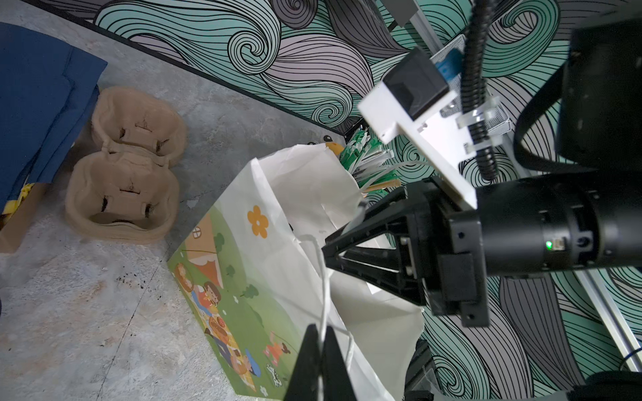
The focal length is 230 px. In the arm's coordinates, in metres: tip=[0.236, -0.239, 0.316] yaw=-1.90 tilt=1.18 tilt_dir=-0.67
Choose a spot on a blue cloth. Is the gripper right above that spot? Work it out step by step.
Blue cloth: pixel (50, 74)
Going straight down, the gripper lands at: (162, 361)
Offset right in the image ≈ -0.223 m
Offset up in the image ≈ 0.267 m
Image right, in the arm's axes = (cos(yaw), sin(yaw)) = (cos(-1.90), sin(-1.90)) = (-0.323, -0.946)
Image up, in the arm's axes = (-sin(yaw), cos(yaw)) = (0.946, -0.323)
Move = offset right × image right + offset up × image up = -0.223 × (-0.323, -0.946) + 0.267 × (0.946, -0.323) = (0.325, 0.125) m
New position = tip + move = (0.236, -0.239) + (0.325, 0.125) = (0.561, -0.114) m
Length of the move = √(0.325² + 0.125²) = 0.348 m
Lined up (within 0.02 m)? 0.348 ≥ 0.02, so no
